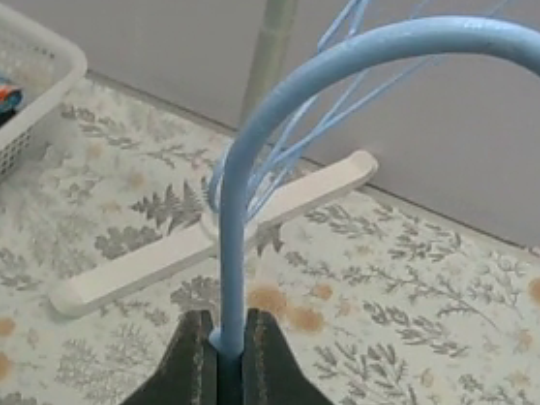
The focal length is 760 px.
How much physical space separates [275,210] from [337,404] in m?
0.206

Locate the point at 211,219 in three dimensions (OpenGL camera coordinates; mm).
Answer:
(-56, -17, -731)

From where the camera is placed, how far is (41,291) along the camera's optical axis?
0.682 metres

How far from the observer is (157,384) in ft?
0.326

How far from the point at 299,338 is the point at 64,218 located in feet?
0.842

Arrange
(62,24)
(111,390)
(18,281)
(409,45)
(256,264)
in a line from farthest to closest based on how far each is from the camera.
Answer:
(62,24)
(256,264)
(18,281)
(111,390)
(409,45)

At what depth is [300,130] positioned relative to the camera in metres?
0.845

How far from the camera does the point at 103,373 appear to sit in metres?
0.640

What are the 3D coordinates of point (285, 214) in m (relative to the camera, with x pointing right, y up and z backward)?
(0.015, -0.012, -0.771)

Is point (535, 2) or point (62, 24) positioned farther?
point (62, 24)

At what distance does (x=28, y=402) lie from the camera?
612 mm

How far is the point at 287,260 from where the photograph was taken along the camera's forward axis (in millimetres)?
751

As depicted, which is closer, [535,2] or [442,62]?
[535,2]

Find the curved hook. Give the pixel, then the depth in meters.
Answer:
[438,37], 0.100 meters

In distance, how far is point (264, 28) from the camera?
55.9 centimetres

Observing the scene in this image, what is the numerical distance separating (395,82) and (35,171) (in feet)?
1.222

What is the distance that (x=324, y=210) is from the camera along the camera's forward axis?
0.801m

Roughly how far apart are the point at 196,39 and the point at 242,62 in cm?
5.6
